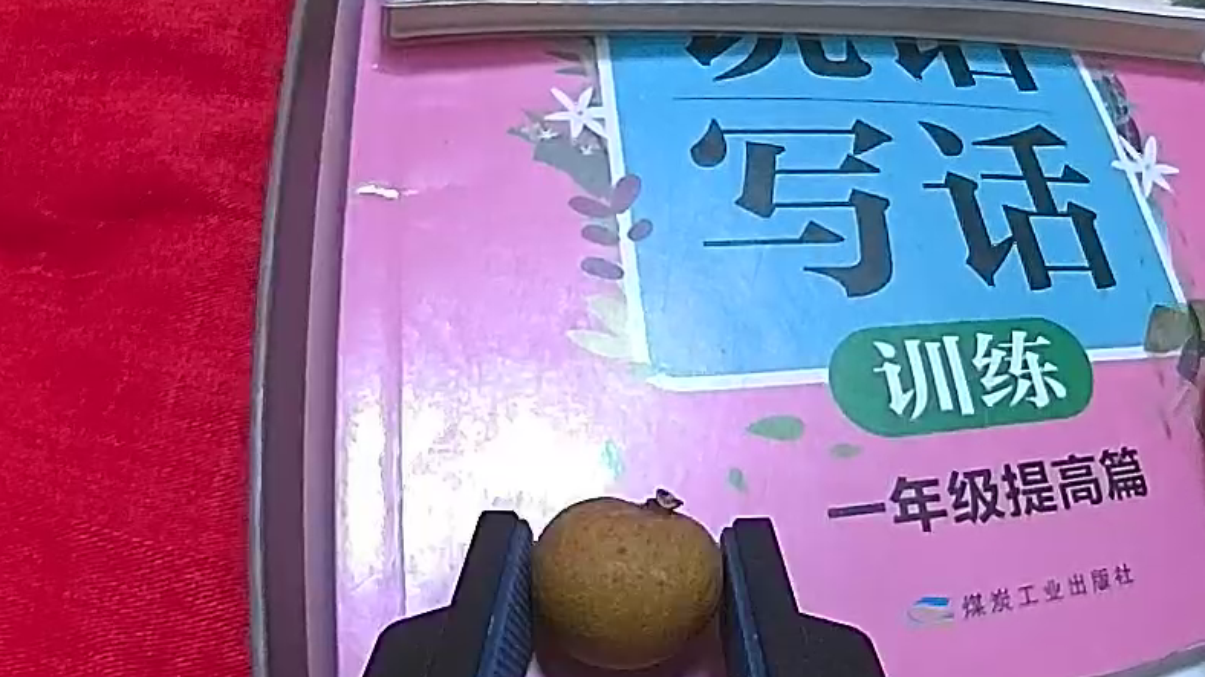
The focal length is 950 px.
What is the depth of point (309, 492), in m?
0.12
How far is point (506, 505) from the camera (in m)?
0.13
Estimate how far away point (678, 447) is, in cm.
14.2
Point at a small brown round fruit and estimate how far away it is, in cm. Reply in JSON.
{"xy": [623, 576], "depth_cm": 10.7}
